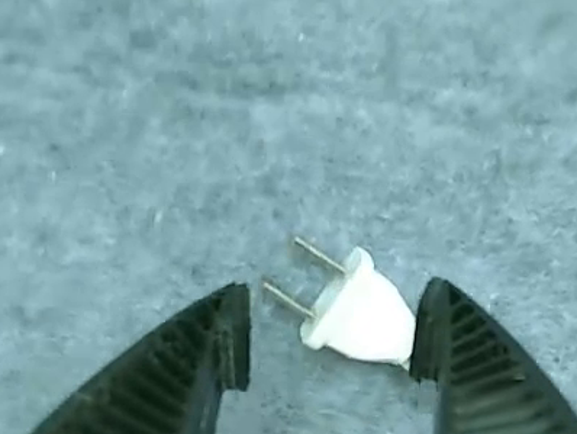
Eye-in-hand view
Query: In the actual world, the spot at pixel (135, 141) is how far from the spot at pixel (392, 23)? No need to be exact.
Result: 63 millimeters
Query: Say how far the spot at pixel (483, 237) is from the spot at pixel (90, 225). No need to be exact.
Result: 93 millimeters
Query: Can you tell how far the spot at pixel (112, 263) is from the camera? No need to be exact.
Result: 154 millimeters
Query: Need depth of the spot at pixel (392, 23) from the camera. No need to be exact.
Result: 144 millimeters
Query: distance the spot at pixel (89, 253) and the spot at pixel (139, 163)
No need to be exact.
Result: 24 millimeters
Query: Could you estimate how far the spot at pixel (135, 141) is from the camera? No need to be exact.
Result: 147 millimeters
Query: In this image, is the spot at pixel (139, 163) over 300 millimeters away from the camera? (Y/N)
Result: N
